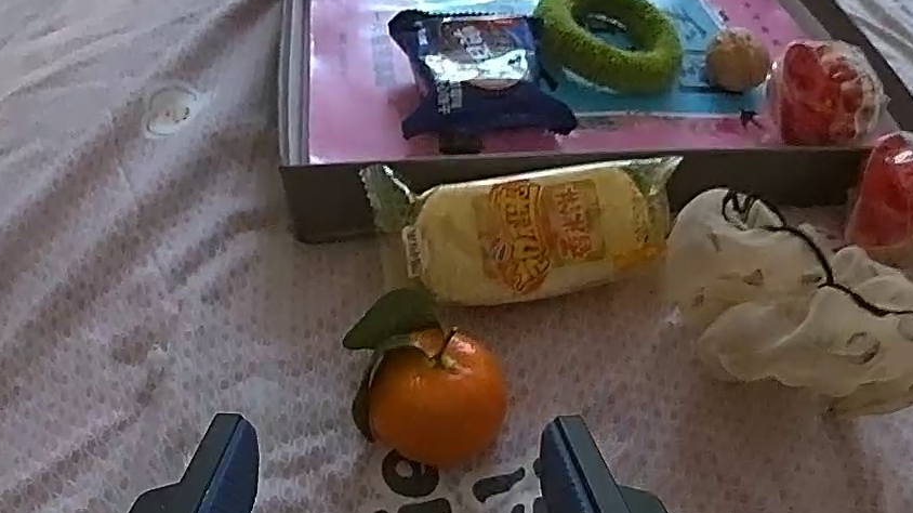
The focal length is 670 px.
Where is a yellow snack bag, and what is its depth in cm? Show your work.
Location: (541, 241)
Endpoints: (530, 174), (548, 297)
Span in pixels = √((548 − 530)² + (297 − 174)²) = 124 px
Actual span ≈ 3.8 cm
Depth = focal length × actual span ÷ span in pixels = 670 × 3.8 ÷ 124 = 20.5 cm
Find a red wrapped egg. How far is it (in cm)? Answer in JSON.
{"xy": [824, 93], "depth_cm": 22.5}
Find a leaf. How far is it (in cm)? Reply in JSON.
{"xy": [394, 320], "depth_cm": 19.1}
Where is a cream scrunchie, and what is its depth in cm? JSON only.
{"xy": [817, 317], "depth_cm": 14.5}
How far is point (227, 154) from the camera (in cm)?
25.5
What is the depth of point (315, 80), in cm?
28.7
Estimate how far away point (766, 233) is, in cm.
16.9
